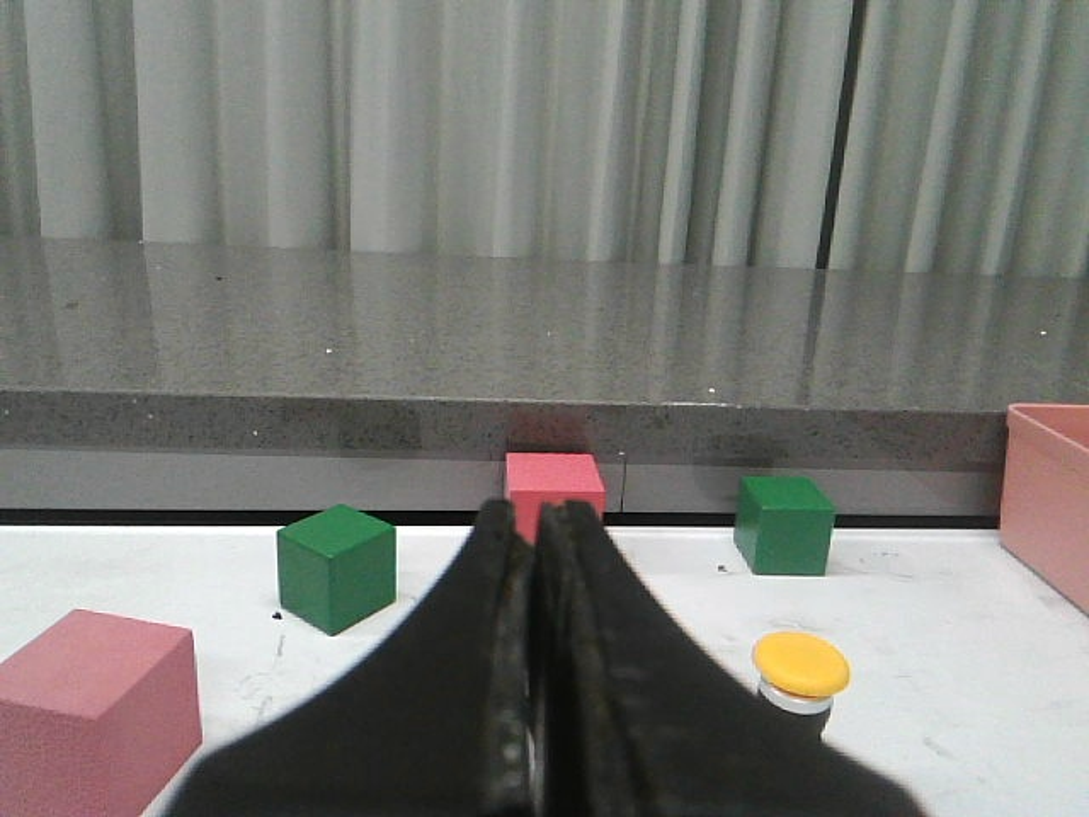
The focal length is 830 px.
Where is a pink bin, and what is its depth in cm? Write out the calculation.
Location: (1045, 489)
Edge pixels: (1044, 404), (1044, 577)
Size in the image = 577 − 404 = 173 px
Actual size ≈ 12.0 cm
Depth = focal length × actual size ÷ size in the image = 830 × 12.0 ÷ 173 = 57.6 cm
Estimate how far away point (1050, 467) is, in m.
0.540
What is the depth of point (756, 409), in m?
0.583
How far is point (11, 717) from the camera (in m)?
0.316
